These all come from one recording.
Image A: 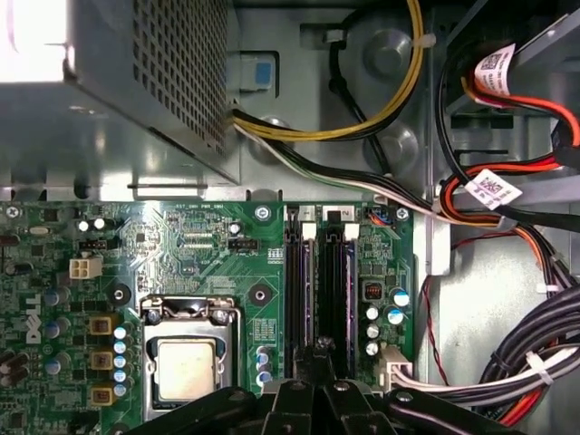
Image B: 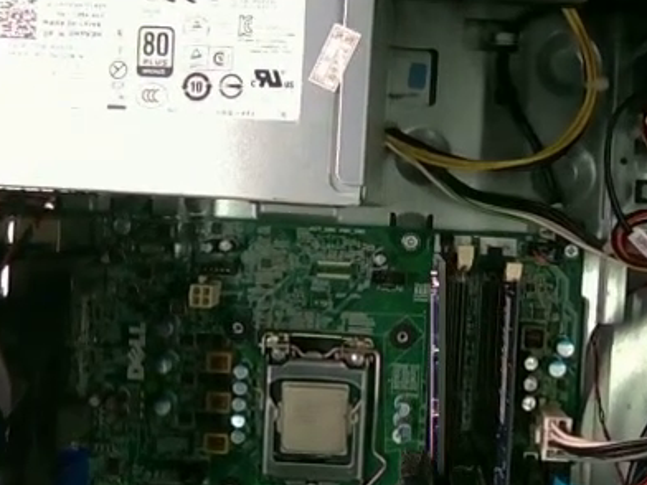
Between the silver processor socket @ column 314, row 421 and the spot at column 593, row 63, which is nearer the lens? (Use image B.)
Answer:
Pretty sure it's the spot at column 593, row 63.
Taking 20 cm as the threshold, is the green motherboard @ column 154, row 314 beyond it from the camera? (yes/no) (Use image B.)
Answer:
yes
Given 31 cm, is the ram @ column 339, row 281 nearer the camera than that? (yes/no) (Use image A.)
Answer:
yes
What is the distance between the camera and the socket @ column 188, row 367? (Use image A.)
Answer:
Approximately 18.3 cm.
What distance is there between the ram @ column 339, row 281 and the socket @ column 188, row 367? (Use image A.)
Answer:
Just about 8.9 cm.
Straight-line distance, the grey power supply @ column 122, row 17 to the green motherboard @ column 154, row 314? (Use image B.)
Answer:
Close to 17.6 cm.
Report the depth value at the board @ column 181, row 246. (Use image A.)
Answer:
18.9 cm from the camera.
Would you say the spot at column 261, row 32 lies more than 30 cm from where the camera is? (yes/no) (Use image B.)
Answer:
no
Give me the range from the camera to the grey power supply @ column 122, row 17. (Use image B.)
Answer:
It's about 16.0 cm away.
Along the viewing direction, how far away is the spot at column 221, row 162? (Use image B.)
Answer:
15.9 cm, roughly.
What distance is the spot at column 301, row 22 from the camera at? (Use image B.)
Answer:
Roughly 15.4 cm.
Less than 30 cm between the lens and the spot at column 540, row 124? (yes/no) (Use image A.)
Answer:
yes
